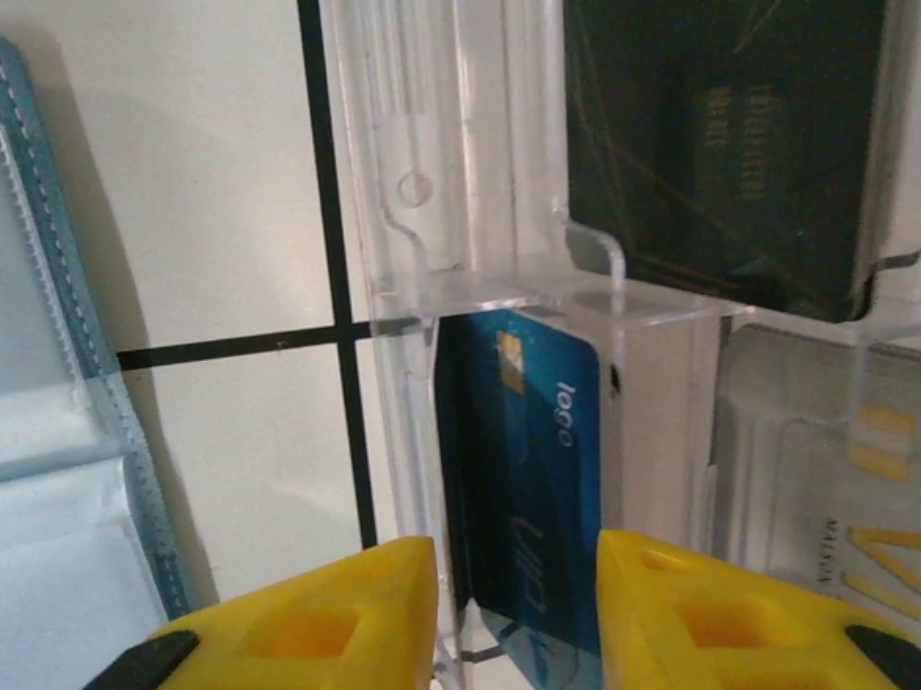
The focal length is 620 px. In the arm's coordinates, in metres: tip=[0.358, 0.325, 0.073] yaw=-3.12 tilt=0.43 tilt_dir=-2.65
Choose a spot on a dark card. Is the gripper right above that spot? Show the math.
Dark card: at (724, 112)
Where the gripper would land: (425, 433)
Gap right in the image ≈ 0.028 m
Gap up in the image ≈ 0.064 m
Image right, in the arm's axes = (cos(yaw), sin(yaw)) = (cos(-3.12), sin(-3.12)) = (-1.000, -0.022)
Image up, in the arm's axes = (-sin(yaw), cos(yaw)) = (0.022, -1.000)
Move = gap right × image right + gap up × image up = 0.028 × (-1.000, -0.022) + 0.064 × (0.022, -1.000) = (-0.027, -0.065) m
Target = tip + move = (0.358, 0.325) + (-0.027, -0.065) = (0.331, 0.260) m
Distance to move = √((-0.027)² + (-0.065)²) = 0.070 m
Lined up (within 0.02 m)? 0.070 ≥ 0.02, so no
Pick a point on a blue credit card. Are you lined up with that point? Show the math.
Blue credit card: at (521, 472)
Where the gripper would land: (425, 433)
Gap right in the image ≈ 0.011 m
Gap up in the image ≈ 0.002 m
Image right, in the arm's axes = (cos(yaw), sin(yaw)) = (cos(-3.12), sin(-3.12)) = (-1.000, -0.022)
Image up, in the arm's axes = (-sin(yaw), cos(yaw)) = (0.022, -1.000)
Move = gap right × image right + gap up × image up = 0.011 × (-1.000, -0.022) + 0.002 × (0.022, -1.000) = (-0.011, -0.002) m
Target = tip + move = (0.358, 0.325) + (-0.011, -0.002) = (0.347, 0.323) m
Distance to move = √((-0.011)² + (-0.002)²) = 0.011 m
Lined up (within 0.02 m)? 0.011 < 0.02, so yes
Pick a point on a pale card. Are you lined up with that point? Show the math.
Pale card: at (879, 551)
Where the gripper would land: (425, 433)
Gap right in the image ≈ 0.054 m
Gap up in the image ≈ -0.001 m
Image right, in the arm's axes = (cos(yaw), sin(yaw)) = (cos(-3.12), sin(-3.12)) = (-1.000, -0.022)
Image up, in the arm's axes = (-sin(yaw), cos(yaw)) = (0.022, -1.000)
Move = gap right × image right + gap up × image up = 0.054 × (-1.000, -0.022) + (-0.001) × (0.022, -1.000) = (-0.054, 0.000) m
Target = tip + move = (0.358, 0.325) + (-0.054, 0.000) = (0.304, 0.325) m
Distance to move = √((-0.054)² + 0.000²) = 0.054 m
Lined up (within 0.02 m)? 0.054 ≥ 0.02, so no
